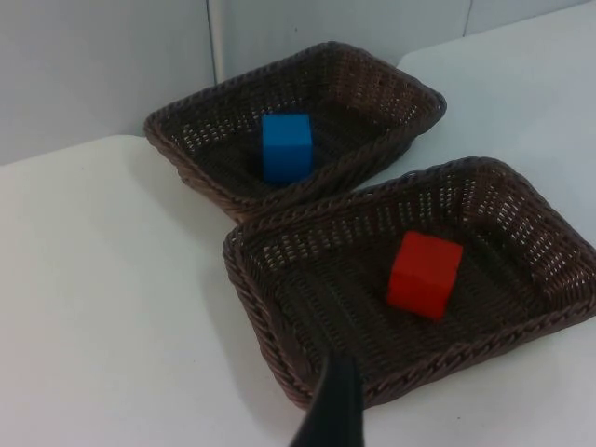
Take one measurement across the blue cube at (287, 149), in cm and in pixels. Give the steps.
Actual size ~ 4.9 cm
Endpoints: (263, 149), (312, 149)
Apparent size = 312 - 263 = 49 px
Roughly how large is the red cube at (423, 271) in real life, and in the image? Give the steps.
Actual size ~ 6.7 cm
Endpoints: (411, 311), (435, 237)
Apparent size = sqrt((435 - 411)**2 + (311 - 237)**2) = 78 px
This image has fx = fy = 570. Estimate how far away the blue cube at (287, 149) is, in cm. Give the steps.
Distance from the camera = focal length * actual size / apparent size = 570 * 4.9 / 49 = 57.0 cm
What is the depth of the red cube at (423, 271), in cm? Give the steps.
Distance from the camera = focal length * actual size / apparent size = 570 * 6.7 / 78 = 49.0 cm
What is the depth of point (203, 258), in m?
0.554
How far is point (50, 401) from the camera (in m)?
0.449
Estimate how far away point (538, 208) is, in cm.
52.6
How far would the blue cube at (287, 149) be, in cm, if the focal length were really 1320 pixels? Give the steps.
Distance from the camera = focal length * actual size / apparent size = 1320 * 4.9 / 49 = 132.0 cm
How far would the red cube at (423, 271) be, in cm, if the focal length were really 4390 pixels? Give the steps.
Distance from the camera = focal length * actual size / apparent size = 4390 * 6.7 / 78 = 377.1 cm
